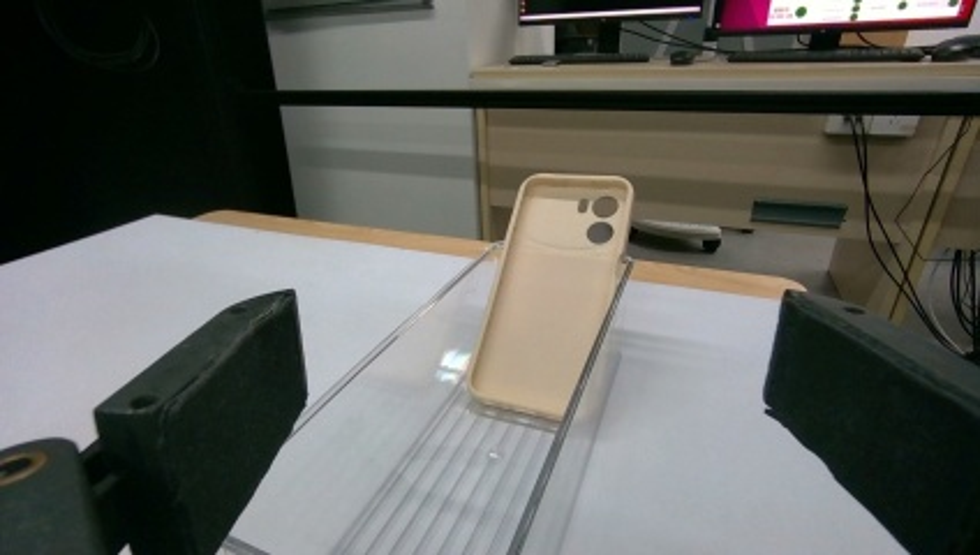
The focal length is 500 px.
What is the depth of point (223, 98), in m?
1.46
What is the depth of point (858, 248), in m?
1.32
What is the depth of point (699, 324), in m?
0.38
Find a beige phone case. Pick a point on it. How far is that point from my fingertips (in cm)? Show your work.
Where the fingertips would meet: pixel (528, 306), depth ≈ 11.2 cm
Beige phone case: pixel (555, 283), depth ≈ 32.8 cm
Forward = object depth − fingertip depth = 32.8 − 11.2 = 21.6 cm
Right of the fingertips ≈ 3.5 cm
Down from the fingertips ≈ -0.2 cm
Distance = √(forward² + right² + down²) = √(21.6² + 3.5² + (-0.2)²) = 21.9 cm
